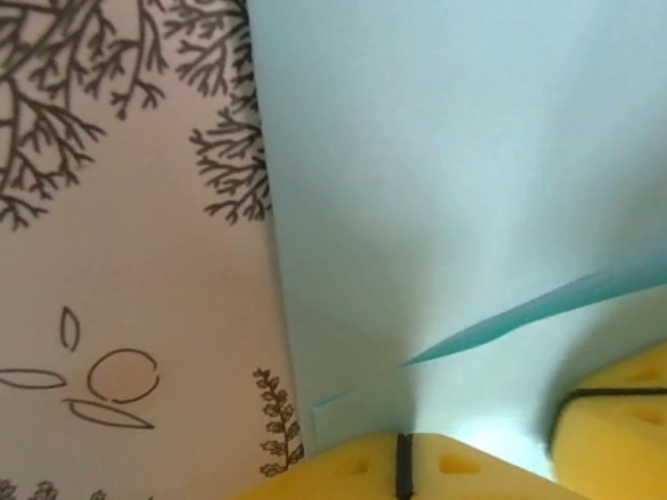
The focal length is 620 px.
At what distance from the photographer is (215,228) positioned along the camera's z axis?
0.223ft

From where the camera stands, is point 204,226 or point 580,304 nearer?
point 204,226

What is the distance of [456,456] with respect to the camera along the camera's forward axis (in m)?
0.081

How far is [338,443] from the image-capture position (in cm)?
8.8

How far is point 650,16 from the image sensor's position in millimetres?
79

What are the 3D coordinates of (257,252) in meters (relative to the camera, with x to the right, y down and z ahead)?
(-0.009, 0.000, 0.071)

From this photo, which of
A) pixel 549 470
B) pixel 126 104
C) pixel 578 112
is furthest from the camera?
pixel 549 470

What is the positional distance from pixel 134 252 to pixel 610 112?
6.4 centimetres

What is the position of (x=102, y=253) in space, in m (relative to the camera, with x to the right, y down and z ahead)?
(-0.023, 0.000, 0.065)

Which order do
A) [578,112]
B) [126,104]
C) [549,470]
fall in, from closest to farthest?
[126,104], [578,112], [549,470]

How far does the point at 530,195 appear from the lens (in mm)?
83

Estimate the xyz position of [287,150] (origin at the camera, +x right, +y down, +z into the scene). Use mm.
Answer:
(-5, -11, 67)

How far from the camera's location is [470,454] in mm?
81

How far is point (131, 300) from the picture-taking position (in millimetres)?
68

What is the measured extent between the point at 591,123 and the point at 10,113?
6.9 centimetres

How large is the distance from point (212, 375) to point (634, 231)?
6.8 cm

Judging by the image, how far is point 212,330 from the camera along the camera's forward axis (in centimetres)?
7.3

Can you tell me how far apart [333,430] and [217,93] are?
49mm

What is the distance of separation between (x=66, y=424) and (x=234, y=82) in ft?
0.137

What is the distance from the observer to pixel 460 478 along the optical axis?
75mm

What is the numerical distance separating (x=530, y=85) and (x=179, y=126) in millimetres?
43

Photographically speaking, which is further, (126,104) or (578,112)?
(578,112)

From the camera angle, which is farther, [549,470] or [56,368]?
[549,470]
